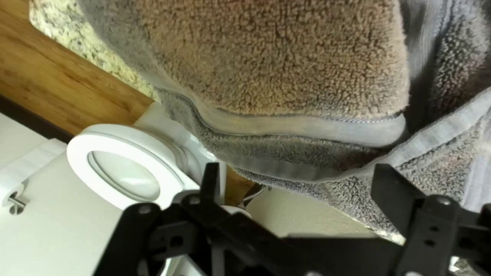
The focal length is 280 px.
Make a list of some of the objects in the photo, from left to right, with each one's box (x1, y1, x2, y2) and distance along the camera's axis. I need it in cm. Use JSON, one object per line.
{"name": "white toilet", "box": [67, 102, 226, 209], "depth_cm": 98.9}
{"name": "gray towel", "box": [79, 0, 491, 235], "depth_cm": 15.6}

